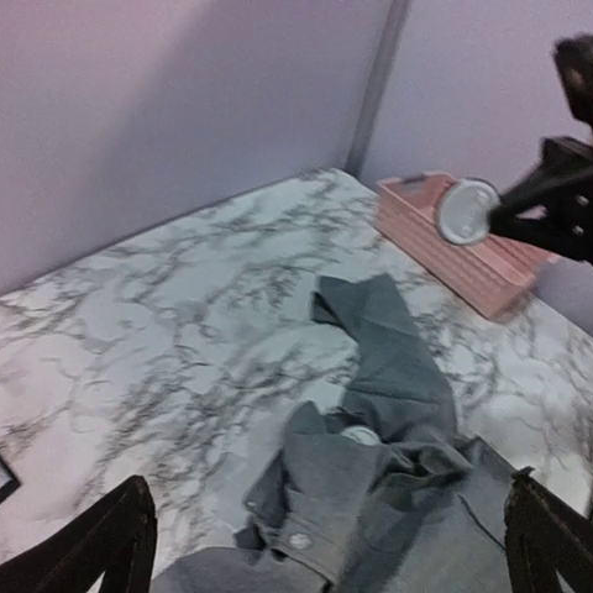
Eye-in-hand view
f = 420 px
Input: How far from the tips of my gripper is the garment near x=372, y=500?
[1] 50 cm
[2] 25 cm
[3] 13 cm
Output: 2
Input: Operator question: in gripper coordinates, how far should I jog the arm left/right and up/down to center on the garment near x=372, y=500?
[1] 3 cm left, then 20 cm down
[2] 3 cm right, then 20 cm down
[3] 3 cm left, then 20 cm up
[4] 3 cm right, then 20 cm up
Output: 2
